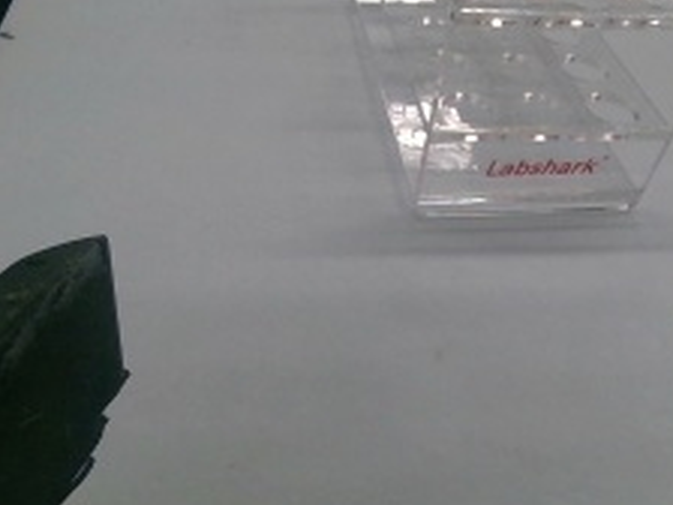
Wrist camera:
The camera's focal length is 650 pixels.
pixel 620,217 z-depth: 22 centimetres
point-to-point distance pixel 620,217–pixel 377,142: 9 centimetres
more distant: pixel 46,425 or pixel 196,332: pixel 196,332
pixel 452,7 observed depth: 17 centimetres
